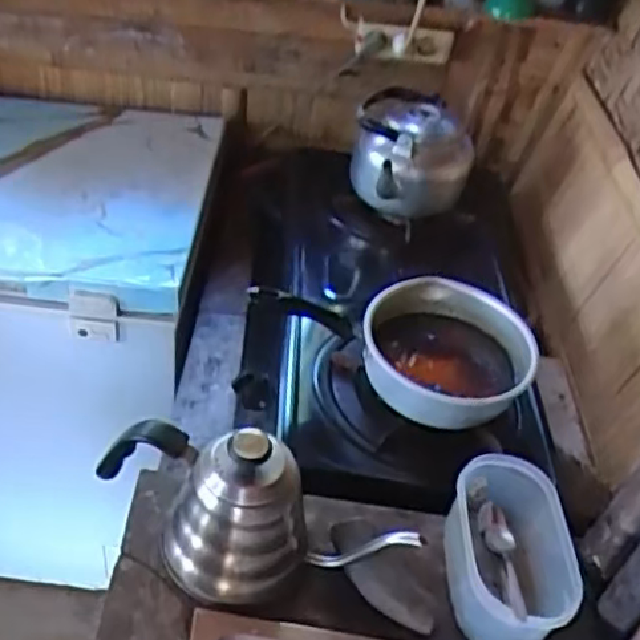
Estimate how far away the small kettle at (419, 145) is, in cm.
121.5
